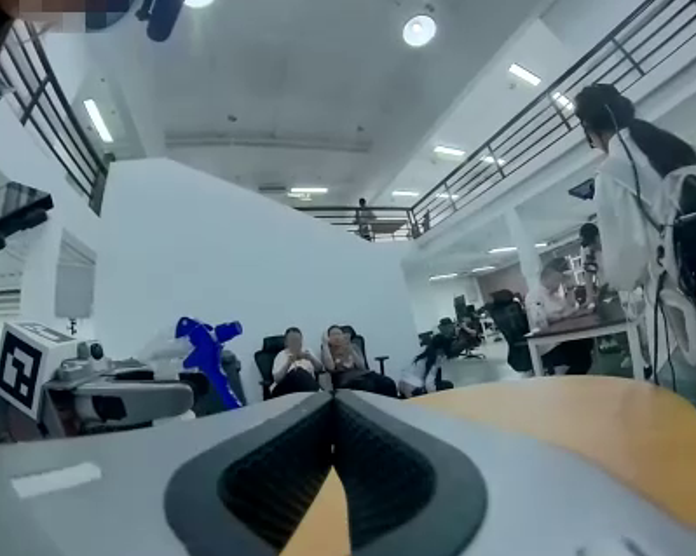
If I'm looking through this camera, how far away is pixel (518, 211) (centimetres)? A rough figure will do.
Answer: 294 centimetres
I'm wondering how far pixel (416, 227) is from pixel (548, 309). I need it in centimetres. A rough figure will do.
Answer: 318 centimetres
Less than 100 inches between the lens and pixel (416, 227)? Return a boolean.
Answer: false
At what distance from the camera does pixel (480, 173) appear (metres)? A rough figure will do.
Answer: 3.31 metres
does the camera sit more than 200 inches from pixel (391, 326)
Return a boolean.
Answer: false
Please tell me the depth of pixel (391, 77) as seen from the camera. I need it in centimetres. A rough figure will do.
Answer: 313 centimetres
